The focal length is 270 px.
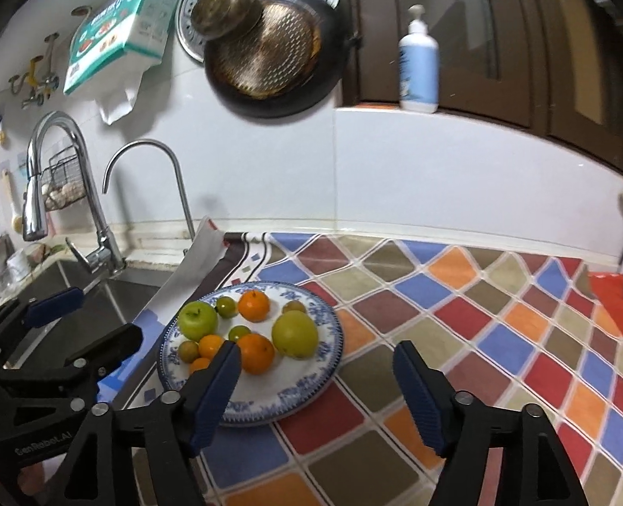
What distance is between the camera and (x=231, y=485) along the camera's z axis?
14.6 centimetres

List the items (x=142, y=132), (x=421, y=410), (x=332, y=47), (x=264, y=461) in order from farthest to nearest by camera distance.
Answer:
(x=142, y=132) → (x=332, y=47) → (x=264, y=461) → (x=421, y=410)

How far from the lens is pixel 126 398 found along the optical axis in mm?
212

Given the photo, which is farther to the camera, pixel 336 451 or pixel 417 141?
pixel 417 141

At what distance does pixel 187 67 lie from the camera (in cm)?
35.2

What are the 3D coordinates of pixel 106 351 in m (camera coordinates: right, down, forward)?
(-0.104, 0.047, 0.097)

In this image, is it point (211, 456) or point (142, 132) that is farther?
point (142, 132)

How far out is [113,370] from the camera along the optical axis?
0.318ft

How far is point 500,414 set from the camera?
0.059 metres

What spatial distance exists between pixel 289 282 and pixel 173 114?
0.381 meters

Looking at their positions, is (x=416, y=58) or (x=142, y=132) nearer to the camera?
(x=416, y=58)

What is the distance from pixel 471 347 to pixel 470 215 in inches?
9.09

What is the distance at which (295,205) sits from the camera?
45.2cm

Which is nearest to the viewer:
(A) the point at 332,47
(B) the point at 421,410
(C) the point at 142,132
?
(B) the point at 421,410

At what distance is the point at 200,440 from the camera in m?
0.060

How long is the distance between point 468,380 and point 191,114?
57.2cm

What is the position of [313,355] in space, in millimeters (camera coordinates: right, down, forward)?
(2, 108, 265)

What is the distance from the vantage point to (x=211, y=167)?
445 millimetres

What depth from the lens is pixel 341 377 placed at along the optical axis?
0.247 m

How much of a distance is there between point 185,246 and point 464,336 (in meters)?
0.529

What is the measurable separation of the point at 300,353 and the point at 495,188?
0.392 m

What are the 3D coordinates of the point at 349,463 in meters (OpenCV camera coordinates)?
(0.030, 0.171, 0.165)

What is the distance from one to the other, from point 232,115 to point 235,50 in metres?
0.119
